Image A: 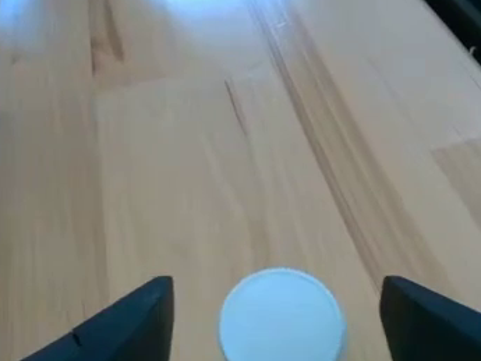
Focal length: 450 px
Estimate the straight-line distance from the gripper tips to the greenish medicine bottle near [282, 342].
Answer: About 0.017 m from the greenish medicine bottle near [282, 342].
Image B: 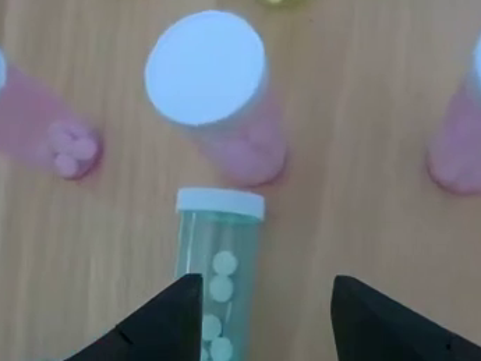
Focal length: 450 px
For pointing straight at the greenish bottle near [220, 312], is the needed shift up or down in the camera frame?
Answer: Down from the camera's view.
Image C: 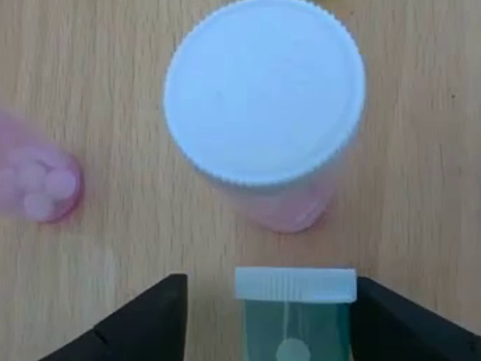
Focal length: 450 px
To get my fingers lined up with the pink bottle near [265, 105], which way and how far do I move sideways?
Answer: Roughly 0.005 m left for the pink bottle near [265, 105].
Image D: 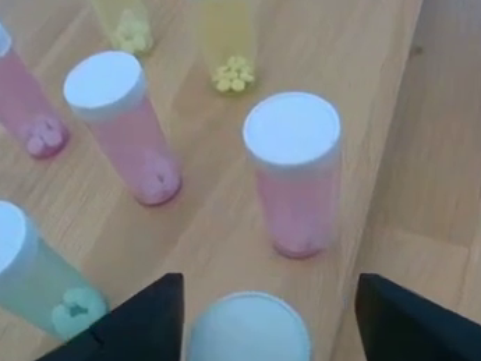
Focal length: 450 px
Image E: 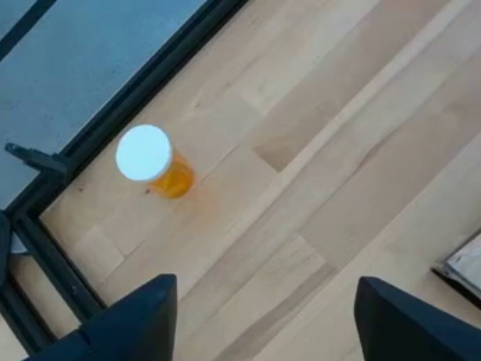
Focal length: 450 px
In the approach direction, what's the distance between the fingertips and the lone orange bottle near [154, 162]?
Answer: 0.244 m in the pointing direction.
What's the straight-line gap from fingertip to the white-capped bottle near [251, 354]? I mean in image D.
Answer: My estimate: 0.019 m.
